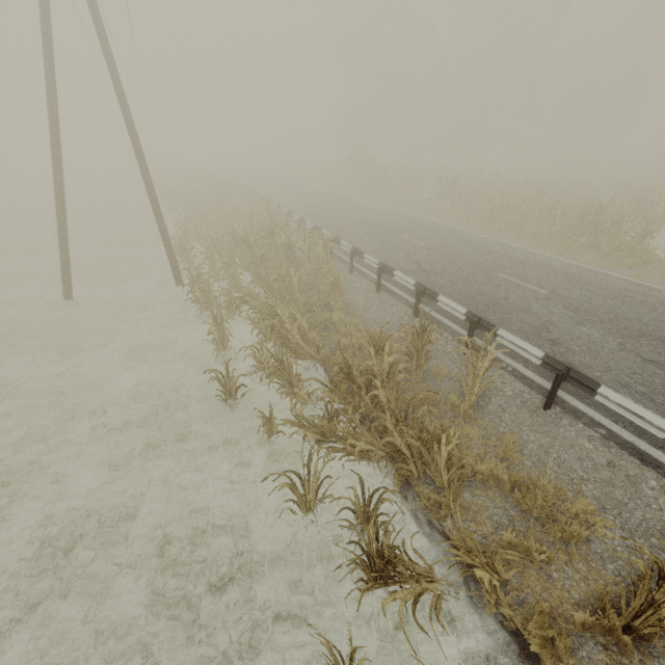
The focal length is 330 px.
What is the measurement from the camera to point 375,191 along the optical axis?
87.1ft

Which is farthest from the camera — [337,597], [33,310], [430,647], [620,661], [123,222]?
[123,222]

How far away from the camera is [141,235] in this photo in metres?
21.1

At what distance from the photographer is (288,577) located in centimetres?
477

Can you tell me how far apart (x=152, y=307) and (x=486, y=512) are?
12.1 meters

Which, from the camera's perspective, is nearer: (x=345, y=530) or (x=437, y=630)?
(x=437, y=630)

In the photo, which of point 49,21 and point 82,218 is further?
point 82,218

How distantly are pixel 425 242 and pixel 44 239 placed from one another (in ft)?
77.4

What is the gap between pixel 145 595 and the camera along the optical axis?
15.2ft

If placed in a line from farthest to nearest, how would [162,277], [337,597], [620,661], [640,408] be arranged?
[162,277] → [640,408] → [337,597] → [620,661]

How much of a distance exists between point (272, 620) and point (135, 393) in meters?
6.15

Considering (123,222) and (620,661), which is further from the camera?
(123,222)

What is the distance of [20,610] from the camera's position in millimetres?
4520

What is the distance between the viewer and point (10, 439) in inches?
281

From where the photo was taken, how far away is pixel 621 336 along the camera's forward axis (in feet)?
26.0

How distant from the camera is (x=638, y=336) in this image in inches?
310

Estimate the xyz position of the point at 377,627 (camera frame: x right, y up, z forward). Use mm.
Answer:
(579, -3776, 4262)

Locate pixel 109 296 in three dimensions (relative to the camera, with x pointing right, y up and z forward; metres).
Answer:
(-8.80, 1.42, 13.13)

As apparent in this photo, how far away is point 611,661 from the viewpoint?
132 inches

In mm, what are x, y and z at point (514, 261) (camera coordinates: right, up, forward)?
(6881, 2686, 12547)
